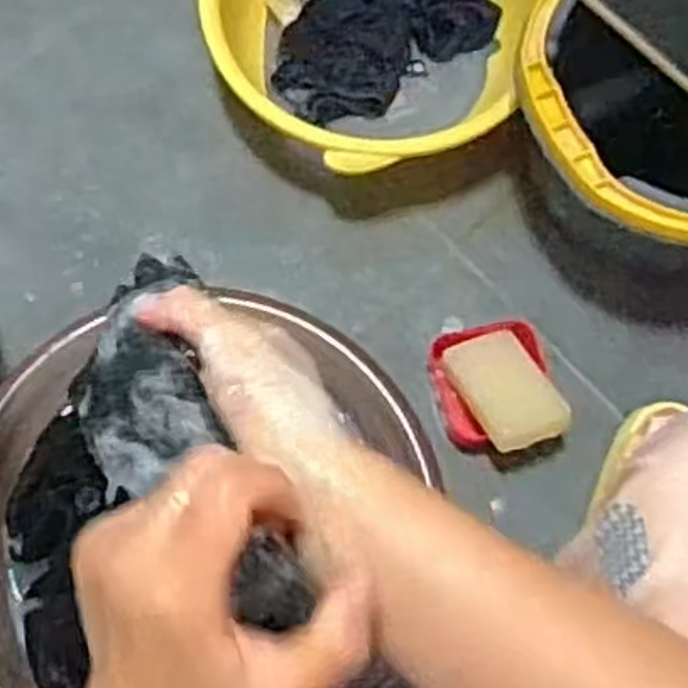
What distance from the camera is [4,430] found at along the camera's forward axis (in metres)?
0.732

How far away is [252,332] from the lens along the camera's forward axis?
1.332 ft

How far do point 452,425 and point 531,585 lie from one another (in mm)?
486

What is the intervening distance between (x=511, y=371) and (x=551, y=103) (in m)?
0.199

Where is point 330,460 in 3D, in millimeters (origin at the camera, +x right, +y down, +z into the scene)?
(-6, 41, 384)

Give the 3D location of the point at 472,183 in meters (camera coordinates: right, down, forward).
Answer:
(0.110, -0.141, 0.917)

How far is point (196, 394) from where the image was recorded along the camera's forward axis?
406 mm

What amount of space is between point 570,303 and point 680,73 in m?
0.274

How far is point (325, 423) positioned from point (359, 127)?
0.588 metres

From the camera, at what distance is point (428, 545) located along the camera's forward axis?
1.243 ft

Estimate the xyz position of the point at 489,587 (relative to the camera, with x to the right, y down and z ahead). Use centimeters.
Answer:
(4.8, 8.2, 37.4)

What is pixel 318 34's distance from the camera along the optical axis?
0.930m

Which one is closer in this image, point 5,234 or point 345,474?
point 345,474

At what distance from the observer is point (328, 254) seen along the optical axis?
0.920 m

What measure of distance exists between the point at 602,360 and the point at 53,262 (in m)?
0.471

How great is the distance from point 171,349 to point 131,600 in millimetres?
110

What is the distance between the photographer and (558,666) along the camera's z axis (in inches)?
14.46

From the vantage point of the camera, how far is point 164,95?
941 mm

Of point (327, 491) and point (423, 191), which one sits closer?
point (327, 491)

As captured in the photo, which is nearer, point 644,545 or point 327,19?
point 644,545

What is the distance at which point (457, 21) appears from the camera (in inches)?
37.15
